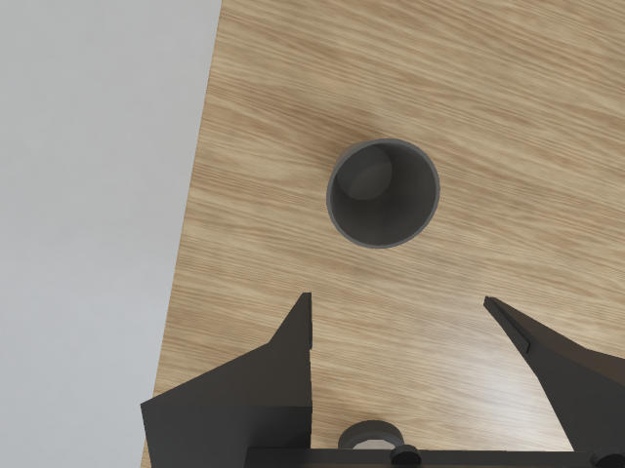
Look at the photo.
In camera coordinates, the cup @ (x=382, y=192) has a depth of 35 cm.
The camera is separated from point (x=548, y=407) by 47 cm.
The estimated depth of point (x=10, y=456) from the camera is 165 cm.
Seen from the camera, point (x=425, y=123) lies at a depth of 33 cm.
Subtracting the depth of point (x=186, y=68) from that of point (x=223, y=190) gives -72 cm.
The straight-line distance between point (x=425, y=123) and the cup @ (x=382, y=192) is 7 cm.
